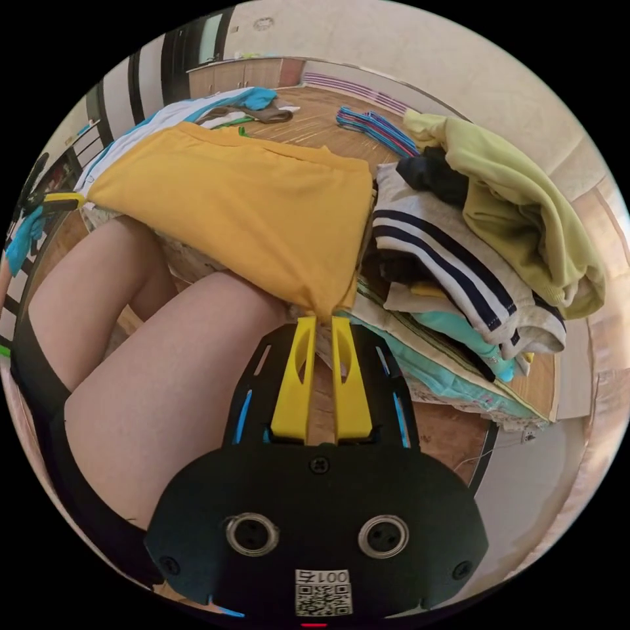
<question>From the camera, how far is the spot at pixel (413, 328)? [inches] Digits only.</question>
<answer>9.8</answer>
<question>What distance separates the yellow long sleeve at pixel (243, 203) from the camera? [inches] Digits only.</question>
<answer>8.0</answer>
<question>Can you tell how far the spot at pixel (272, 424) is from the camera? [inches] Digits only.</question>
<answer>2.4</answer>
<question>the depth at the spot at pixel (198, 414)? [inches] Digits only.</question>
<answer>4.6</answer>
